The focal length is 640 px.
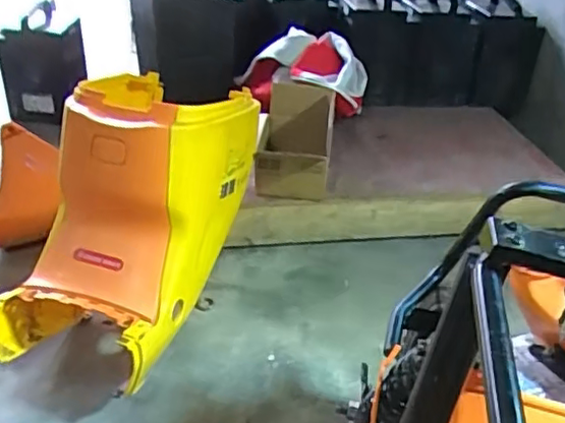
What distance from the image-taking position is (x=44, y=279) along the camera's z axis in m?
1.008

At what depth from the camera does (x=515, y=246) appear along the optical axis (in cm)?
41.7

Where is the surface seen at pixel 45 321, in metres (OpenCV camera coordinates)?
(-0.398, 0.186, 1.086)

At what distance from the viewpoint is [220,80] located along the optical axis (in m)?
1.594

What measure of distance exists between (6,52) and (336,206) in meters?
0.986

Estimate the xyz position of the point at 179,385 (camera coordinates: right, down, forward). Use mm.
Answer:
(-167, 283, 1039)

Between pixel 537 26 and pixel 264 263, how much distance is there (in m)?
0.971

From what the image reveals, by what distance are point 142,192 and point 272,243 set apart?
0.442 m

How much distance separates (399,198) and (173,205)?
0.537 meters

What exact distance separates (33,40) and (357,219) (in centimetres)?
94.8

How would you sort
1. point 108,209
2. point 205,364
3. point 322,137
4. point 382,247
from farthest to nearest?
1. point 382,247
2. point 322,137
3. point 205,364
4. point 108,209

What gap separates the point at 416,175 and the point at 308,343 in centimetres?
55.1

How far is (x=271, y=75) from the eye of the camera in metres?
1.491

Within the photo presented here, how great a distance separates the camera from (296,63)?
1.446 meters

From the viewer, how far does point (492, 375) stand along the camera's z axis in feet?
1.136

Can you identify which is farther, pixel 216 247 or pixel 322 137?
pixel 322 137

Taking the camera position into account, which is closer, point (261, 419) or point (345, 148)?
point (261, 419)

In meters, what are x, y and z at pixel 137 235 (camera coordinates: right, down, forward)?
(-0.222, 0.037, 0.989)

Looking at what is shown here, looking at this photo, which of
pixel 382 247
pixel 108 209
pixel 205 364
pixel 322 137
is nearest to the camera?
pixel 108 209

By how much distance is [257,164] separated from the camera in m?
1.308

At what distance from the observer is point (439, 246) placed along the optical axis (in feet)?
4.683

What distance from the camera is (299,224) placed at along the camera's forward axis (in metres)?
1.356

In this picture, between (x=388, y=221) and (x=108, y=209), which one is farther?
(x=388, y=221)
